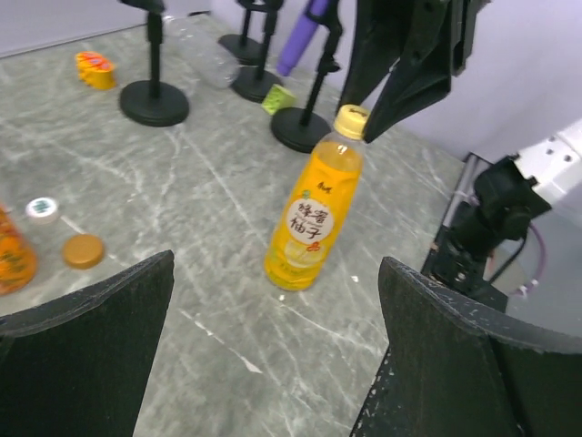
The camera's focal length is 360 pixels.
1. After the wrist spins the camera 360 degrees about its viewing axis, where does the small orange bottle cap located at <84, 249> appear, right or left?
left
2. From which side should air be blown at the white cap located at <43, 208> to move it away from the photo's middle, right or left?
right
